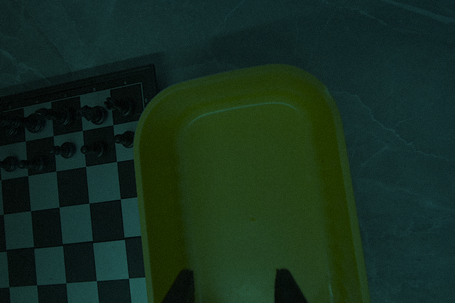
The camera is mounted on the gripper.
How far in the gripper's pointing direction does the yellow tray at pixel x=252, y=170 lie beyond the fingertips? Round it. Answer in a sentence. Only counting the approach direction, the yellow tray at pixel x=252, y=170 is forward of the fingertip plane by 15 centimetres.
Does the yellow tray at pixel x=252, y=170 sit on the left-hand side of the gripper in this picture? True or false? false
